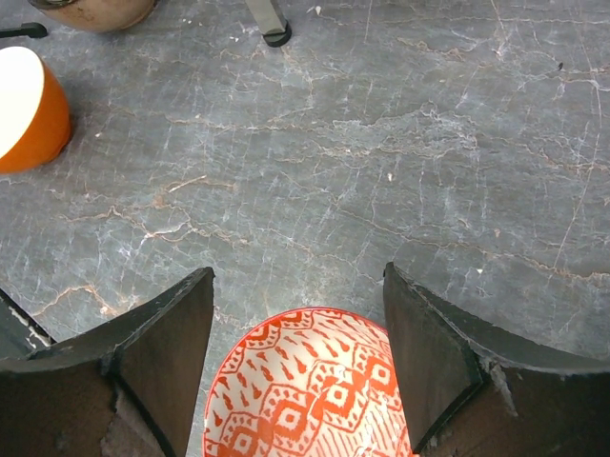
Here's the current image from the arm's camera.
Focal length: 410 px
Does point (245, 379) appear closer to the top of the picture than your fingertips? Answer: No.
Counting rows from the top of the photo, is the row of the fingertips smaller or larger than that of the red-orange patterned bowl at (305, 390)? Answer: Smaller.
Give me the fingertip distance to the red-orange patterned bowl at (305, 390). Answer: 3.4 inches.
